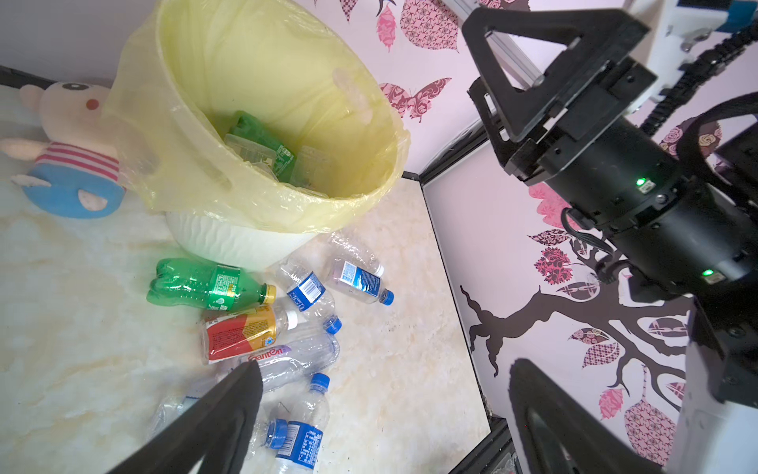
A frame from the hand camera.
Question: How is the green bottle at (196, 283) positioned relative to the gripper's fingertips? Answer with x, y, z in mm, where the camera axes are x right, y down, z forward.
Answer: (-257, 23, 269)

